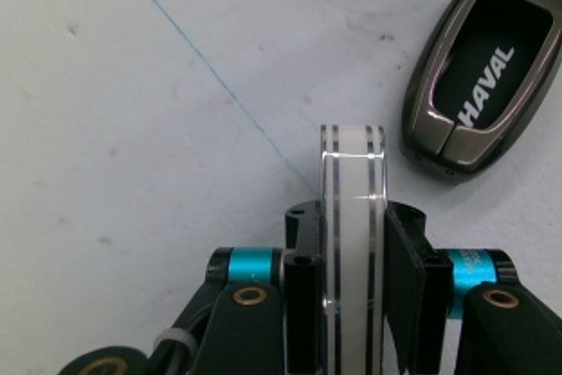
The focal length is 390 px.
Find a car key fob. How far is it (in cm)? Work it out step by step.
Position in the image: (494, 49)
Endpoints: (426, 48), (537, 104)
Size in pixels = sqrt((537 - 426)^2 + (104 - 48)^2) = 124 px
Real size ≈ 3.8 cm
Distance from the camera = focal length * real size / size in pixels = 390 * 3.8 / 124 = 12.0 cm
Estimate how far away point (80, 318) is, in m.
0.112
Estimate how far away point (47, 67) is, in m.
0.143
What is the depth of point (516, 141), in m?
0.131
